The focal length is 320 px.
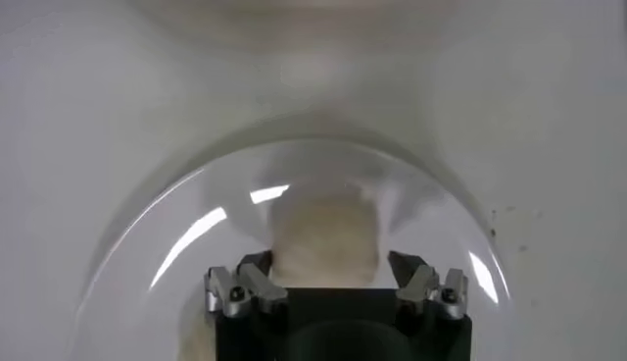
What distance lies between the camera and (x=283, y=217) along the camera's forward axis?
0.23m

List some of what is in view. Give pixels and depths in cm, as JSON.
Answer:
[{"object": "baozi", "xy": [323, 237], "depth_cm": 23.7}]

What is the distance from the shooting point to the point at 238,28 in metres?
0.24

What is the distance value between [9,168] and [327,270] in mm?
234

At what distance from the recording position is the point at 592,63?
28.1 cm

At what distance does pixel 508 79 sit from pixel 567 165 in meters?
0.09

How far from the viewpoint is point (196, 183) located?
0.22 meters

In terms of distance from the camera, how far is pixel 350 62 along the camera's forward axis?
252 millimetres

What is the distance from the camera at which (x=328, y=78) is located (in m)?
0.25

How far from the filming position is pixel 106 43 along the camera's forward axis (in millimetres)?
230

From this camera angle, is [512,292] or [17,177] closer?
[17,177]

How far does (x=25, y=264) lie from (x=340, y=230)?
220 mm

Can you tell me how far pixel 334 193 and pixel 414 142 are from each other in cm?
7.9

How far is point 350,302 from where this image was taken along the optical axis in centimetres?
15.8

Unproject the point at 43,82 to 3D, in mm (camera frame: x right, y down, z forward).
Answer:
(-193, -70, 224)

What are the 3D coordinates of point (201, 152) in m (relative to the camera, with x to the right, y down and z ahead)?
(-0.085, -0.022, 0.235)

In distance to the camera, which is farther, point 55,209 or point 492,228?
point 492,228

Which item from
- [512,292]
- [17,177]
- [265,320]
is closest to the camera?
[265,320]
